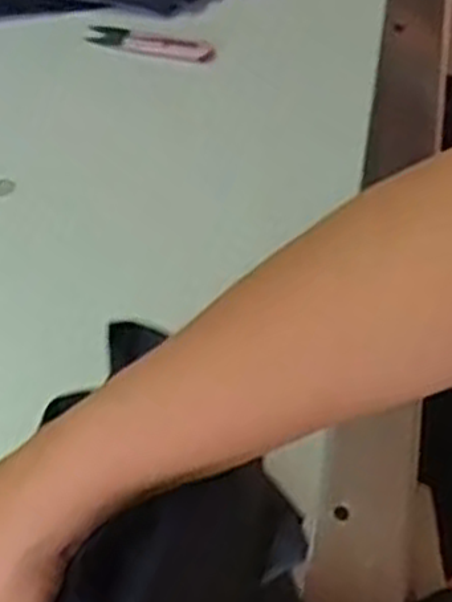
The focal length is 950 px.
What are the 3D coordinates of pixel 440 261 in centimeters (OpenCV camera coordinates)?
(6.8, -1.3, 30.3)

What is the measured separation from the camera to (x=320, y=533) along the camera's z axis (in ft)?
1.691

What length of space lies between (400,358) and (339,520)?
0.211 m

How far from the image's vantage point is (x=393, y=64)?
2.363ft

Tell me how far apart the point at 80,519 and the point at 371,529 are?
0.218 meters

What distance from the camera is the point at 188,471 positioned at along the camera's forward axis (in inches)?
13.55

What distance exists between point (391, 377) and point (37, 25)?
497 mm

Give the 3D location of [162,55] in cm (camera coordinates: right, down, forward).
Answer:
(-4.9, -18.9, 71.5)

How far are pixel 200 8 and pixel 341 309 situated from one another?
19.08 inches

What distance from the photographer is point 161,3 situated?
737mm

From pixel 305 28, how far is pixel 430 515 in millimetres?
500

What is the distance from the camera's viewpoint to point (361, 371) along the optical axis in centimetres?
32.9

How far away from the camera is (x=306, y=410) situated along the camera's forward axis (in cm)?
33.5

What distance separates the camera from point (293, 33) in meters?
0.726

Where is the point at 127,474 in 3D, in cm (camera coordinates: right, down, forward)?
(-3.5, 6.1, 34.4)

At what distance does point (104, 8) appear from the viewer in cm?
73.6

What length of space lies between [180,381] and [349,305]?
6.6cm

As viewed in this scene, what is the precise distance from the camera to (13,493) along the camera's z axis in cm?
34.6
